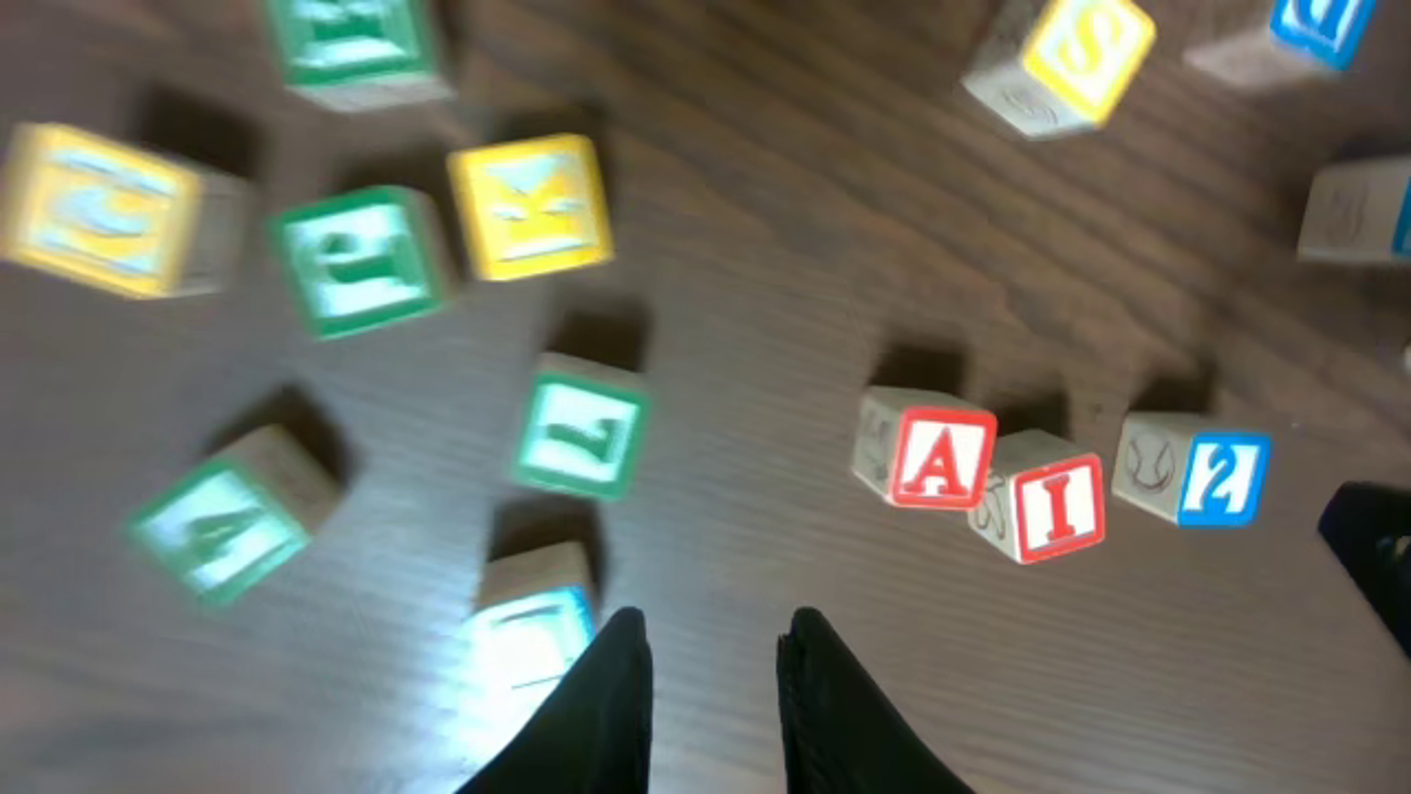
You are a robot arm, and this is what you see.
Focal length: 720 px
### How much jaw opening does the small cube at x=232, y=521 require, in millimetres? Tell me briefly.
Side to side, the width of the small cube at x=232, y=521 is about 29 mm.

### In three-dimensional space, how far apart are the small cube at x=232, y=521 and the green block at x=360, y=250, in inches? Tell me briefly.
Between the small cube at x=232, y=521 and the green block at x=360, y=250, the distance is 2.9 in.

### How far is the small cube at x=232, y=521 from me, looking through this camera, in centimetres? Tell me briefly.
In this image, the depth of the small cube at x=232, y=521 is roughly 17.2 cm.

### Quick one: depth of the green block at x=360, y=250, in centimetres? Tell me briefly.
From the viewpoint of this photo, the green block at x=360, y=250 is 16.5 cm away.

